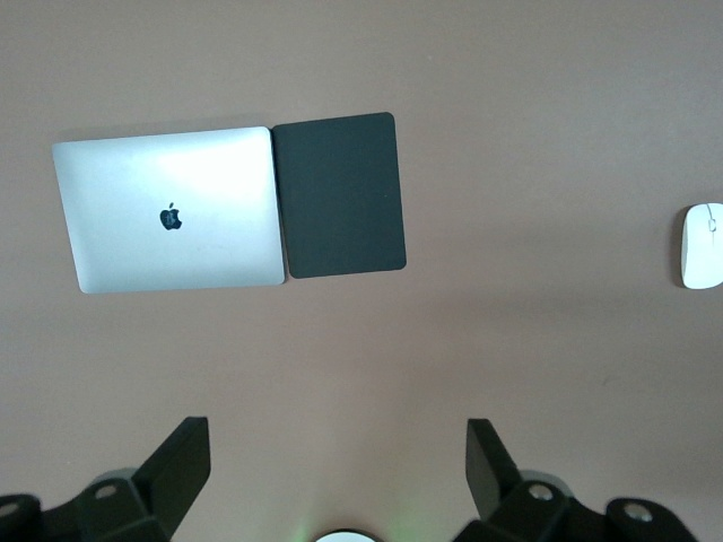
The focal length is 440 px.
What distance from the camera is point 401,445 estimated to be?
2.176 feet

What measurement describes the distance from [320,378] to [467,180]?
351mm

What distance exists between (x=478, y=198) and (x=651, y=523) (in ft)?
1.712

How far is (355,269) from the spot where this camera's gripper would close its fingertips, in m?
0.450

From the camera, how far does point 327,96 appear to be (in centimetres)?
56.5

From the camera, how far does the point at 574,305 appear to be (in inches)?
23.83

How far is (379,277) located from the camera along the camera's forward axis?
610mm

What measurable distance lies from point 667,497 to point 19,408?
39.78 inches

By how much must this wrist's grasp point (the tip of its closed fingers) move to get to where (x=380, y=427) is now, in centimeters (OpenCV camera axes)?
(3.3, 16.6, 49.4)

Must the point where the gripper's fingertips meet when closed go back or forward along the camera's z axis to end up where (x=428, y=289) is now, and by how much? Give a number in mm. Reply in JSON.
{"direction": "forward", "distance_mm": 447}

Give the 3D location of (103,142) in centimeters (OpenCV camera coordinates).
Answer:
(-35.3, -17.9, 58.5)

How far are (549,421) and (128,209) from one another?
0.675m

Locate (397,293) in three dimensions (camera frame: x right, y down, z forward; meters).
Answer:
(0.045, 0.024, 0.614)

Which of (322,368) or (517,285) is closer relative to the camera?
(517,285)

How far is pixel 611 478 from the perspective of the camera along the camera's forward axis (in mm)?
657

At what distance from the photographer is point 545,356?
623 millimetres

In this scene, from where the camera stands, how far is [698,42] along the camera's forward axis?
530 mm

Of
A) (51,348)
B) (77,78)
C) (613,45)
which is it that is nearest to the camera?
(613,45)

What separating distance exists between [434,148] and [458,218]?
0.319 ft

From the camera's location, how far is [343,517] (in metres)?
0.695

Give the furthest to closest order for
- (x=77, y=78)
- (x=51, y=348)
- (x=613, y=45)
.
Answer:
(x=51, y=348), (x=77, y=78), (x=613, y=45)

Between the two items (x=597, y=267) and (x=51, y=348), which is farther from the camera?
(x=51, y=348)

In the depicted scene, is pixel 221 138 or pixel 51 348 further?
pixel 51 348

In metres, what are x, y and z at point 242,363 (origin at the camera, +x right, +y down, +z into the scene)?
(-0.182, 0.129, 0.648)

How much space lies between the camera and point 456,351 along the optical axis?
62.8 centimetres

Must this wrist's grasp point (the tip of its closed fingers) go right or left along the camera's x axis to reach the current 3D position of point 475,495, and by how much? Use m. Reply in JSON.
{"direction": "right", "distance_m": 0.045}

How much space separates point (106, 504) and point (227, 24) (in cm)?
59.9
